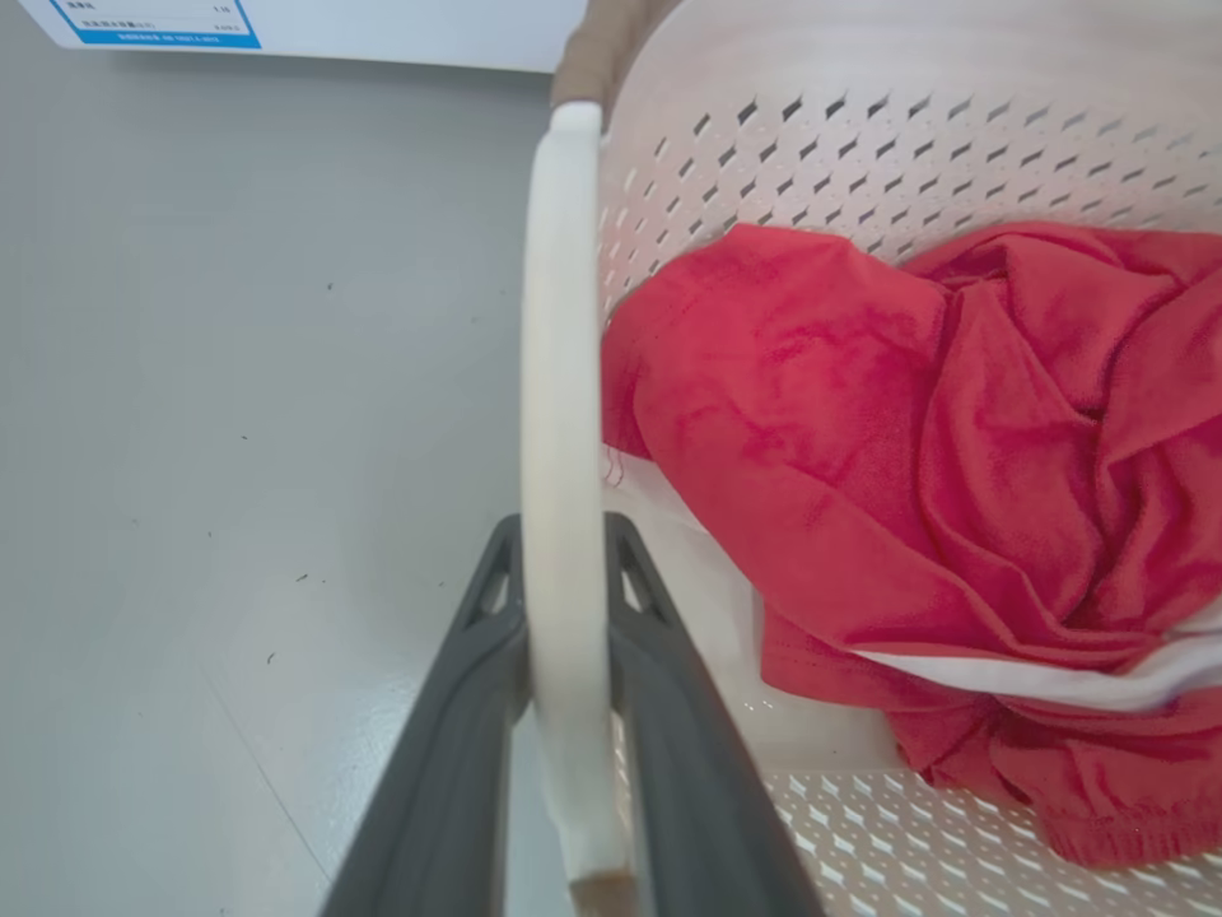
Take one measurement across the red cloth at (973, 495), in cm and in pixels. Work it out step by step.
True span: about 18.5 cm
Edge pixels: (964, 785), (983, 230)
Span in the image = sqrt((983 - 964)^2 + (785 - 230)^2) = 555 px
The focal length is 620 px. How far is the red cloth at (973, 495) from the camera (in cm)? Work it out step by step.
Depth = focal length * true span / span in the image = 620 * 18.5 / 555 = 20.7 cm
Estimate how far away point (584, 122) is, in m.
0.090
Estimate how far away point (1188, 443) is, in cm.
16.5
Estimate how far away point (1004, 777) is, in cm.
18.3
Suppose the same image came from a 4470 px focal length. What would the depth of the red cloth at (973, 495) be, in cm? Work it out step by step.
Depth = focal length * true span / span in the image = 4470 * 18.5 / 555 = 149.0 cm
